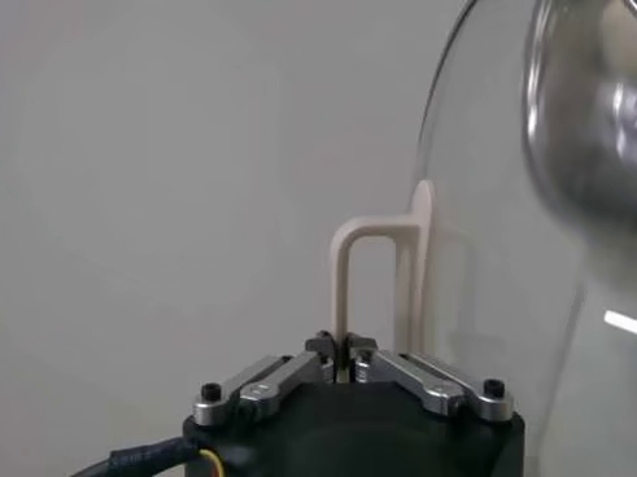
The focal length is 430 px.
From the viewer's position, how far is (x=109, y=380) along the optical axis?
2.079ft

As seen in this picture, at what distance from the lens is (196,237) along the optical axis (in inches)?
23.16

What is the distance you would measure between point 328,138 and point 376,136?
0.061m

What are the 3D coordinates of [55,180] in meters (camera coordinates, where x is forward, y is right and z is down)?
(0.595, -0.371, -0.081)

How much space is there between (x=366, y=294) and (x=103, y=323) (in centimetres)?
38.7

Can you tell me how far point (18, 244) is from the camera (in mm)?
619

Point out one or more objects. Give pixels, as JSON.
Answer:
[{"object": "lid", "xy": [574, 261]}]

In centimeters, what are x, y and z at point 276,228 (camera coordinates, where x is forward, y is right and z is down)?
(57.5, -5.6, -1.3)

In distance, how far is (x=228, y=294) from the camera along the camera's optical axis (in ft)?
1.955

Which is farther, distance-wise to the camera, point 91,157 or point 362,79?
point 91,157

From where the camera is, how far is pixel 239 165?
0.567m

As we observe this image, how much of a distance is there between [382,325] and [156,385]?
0.346 meters

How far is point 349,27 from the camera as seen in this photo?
20.85 inches

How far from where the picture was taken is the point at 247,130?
55.9 cm

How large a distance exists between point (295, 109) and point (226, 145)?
0.335ft

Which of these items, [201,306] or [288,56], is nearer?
[288,56]

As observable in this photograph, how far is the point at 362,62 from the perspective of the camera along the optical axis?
534mm
